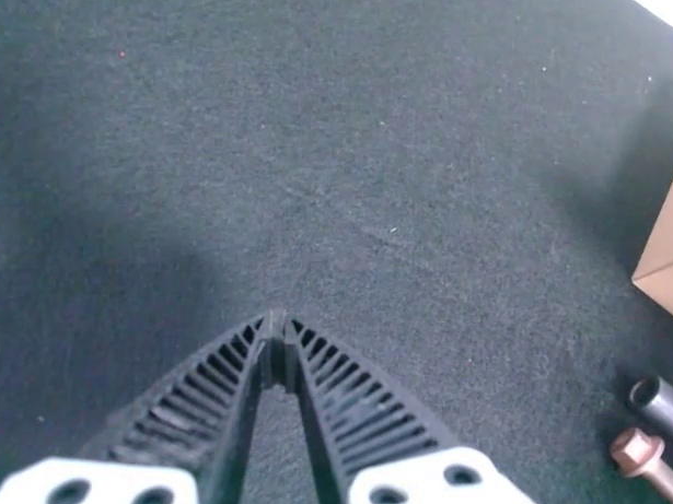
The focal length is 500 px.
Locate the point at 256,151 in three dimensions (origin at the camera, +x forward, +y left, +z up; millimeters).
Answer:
(206, 33, 42)

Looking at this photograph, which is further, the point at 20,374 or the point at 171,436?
the point at 20,374

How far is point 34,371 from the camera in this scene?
148 millimetres

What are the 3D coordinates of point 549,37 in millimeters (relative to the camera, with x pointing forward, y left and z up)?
(296, -126, 127)

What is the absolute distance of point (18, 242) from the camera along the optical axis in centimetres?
16.2

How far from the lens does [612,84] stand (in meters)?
0.29

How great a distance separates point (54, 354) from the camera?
152 mm

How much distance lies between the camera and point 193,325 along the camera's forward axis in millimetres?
170

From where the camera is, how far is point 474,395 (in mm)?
190

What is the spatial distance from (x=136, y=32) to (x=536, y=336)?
21.3 cm

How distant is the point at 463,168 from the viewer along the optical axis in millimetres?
236

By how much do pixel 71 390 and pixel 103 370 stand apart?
0.033 feet

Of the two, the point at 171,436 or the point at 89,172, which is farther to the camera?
the point at 89,172

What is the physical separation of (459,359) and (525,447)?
0.127 feet

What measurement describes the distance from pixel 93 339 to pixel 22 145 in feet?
0.26

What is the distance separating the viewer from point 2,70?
18.6 centimetres

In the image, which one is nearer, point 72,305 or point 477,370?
point 72,305
